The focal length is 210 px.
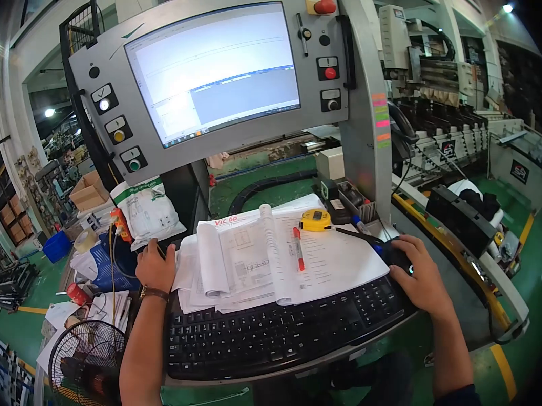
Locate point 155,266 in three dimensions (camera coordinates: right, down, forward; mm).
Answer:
(-254, 141, 395)

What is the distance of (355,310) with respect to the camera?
0.30 meters

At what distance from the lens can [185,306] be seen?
36.2 cm

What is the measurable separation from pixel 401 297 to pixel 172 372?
43.7 centimetres

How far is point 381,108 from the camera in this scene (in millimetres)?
410

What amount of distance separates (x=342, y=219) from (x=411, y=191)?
845 millimetres

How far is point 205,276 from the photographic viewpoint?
0.39m

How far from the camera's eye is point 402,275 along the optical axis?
308mm

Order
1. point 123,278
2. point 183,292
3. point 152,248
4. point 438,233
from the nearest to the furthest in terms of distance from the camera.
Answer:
1. point 183,292
2. point 152,248
3. point 123,278
4. point 438,233

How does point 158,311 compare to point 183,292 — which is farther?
point 183,292

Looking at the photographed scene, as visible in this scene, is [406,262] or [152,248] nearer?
[406,262]

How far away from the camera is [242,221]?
57.7 cm

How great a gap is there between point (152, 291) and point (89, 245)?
601mm

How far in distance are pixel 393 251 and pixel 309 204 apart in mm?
298

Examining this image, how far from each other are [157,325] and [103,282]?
806 millimetres

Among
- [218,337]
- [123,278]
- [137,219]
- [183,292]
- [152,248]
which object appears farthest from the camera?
[123,278]

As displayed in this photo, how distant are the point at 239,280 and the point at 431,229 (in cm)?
117.4

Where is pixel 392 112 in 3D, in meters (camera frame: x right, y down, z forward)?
(0.351, -0.259, 0.485)

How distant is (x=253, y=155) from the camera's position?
12.458 ft

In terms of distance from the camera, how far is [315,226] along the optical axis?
48.1 cm

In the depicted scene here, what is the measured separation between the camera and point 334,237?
456 millimetres

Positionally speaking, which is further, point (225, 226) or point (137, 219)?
point (137, 219)

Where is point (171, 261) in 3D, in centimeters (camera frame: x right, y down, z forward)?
(-23.9, 14.2, 45.1)
